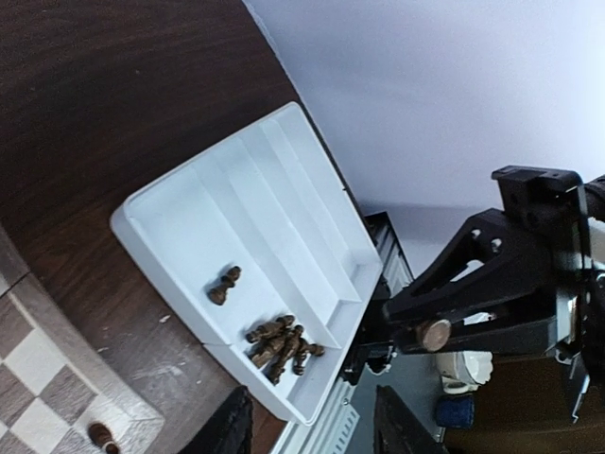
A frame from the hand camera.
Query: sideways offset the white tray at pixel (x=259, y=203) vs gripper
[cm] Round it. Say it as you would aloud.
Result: six centimetres left
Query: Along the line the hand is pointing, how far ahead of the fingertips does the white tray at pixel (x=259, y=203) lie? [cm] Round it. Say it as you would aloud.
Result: twenty-seven centimetres
